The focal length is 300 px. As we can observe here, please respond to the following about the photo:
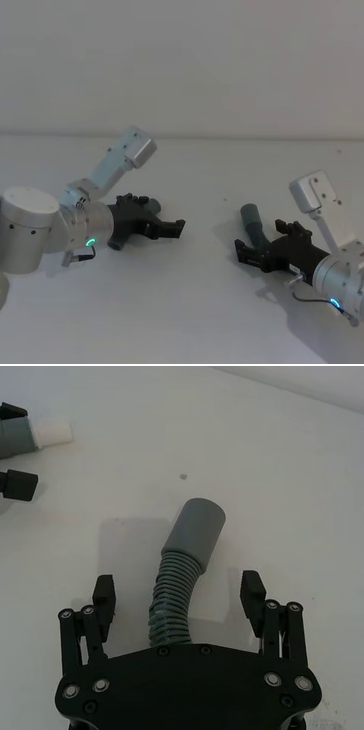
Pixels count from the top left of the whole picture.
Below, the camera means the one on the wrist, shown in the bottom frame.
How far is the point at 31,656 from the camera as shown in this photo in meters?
0.162

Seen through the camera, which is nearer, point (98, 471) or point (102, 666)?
point (102, 666)

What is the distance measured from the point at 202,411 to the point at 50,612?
223 millimetres

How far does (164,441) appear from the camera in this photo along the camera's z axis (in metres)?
0.255

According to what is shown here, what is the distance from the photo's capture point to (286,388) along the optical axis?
327 millimetres

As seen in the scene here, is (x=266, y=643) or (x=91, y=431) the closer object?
(x=266, y=643)

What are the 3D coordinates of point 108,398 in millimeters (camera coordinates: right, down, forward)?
(-69, -141, 275)

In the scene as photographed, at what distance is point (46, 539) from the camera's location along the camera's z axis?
194 millimetres

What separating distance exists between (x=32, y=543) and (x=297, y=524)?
184 mm

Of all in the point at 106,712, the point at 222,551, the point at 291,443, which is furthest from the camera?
the point at 291,443

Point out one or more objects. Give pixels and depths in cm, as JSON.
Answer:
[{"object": "hose", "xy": [169, 612], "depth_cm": 15.0}]

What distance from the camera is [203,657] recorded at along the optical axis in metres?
0.116

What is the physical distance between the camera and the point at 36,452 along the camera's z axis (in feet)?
0.754

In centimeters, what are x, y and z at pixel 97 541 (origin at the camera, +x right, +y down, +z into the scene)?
(-5.7, -0.4, 19.7)

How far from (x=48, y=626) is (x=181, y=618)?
80 mm

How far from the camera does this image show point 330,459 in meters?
0.254

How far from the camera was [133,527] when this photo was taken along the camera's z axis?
0.205 metres

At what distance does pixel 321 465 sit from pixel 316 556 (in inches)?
3.52
